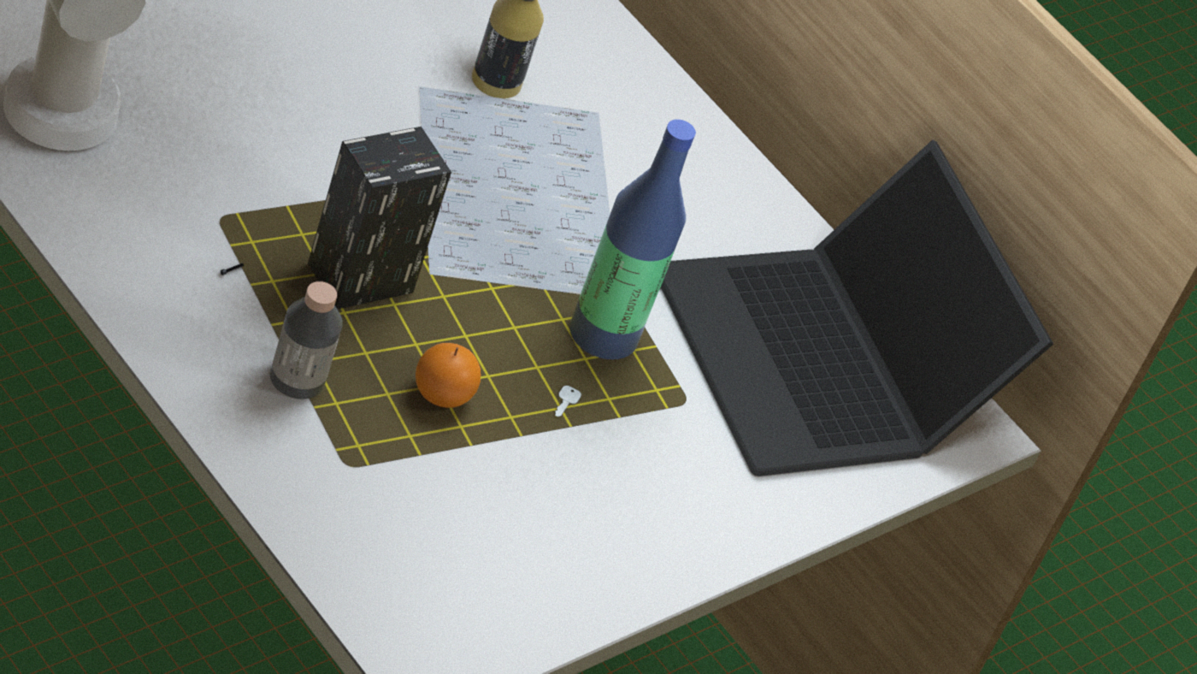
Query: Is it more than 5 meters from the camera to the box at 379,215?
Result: nope
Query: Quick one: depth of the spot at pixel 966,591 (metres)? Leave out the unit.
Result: 3.84
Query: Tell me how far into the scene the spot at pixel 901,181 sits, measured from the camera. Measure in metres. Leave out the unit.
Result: 3.58
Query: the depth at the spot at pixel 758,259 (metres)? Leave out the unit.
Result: 3.60
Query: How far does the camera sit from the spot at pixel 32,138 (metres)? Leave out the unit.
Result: 3.44
